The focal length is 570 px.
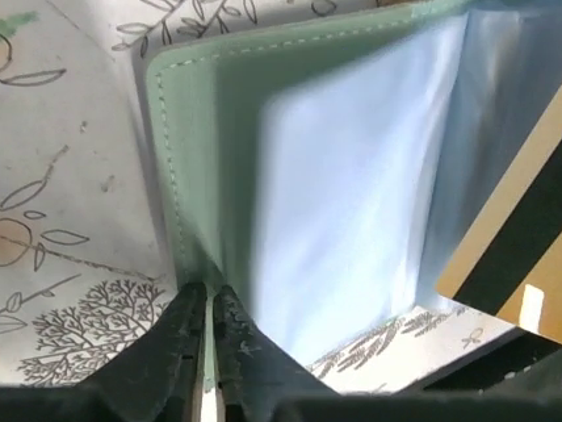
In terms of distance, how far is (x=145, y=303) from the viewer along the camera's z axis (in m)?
0.145

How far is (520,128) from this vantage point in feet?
0.517

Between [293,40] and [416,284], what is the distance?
0.320ft

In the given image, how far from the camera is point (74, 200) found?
0.121 m

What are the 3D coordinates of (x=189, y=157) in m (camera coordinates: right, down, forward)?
(-0.021, -0.012, 0.124)

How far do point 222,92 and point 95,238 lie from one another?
0.045 m

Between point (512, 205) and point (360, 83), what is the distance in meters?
0.051

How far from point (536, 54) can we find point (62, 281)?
12.8 centimetres

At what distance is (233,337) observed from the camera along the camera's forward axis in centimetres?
10.3

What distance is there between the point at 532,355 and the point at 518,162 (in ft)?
0.507

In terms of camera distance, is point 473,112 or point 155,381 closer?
point 155,381

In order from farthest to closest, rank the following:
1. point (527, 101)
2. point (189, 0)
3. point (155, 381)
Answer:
point (527, 101), point (189, 0), point (155, 381)

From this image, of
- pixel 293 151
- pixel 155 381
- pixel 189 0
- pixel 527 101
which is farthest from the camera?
pixel 527 101

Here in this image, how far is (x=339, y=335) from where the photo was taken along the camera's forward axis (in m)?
0.178

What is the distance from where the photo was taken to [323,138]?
13.4cm

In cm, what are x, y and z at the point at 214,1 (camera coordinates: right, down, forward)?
(-1.4, -4.2, 11.3)

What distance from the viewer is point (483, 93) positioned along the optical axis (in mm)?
147

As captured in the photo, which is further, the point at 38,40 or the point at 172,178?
the point at 172,178

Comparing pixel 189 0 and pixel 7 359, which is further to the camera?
pixel 7 359

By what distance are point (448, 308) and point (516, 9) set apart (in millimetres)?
104

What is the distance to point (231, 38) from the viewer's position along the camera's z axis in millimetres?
115

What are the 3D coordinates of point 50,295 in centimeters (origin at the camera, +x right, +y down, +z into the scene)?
(-5.6, 2.0, 13.1)

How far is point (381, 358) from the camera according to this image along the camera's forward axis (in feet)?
0.693
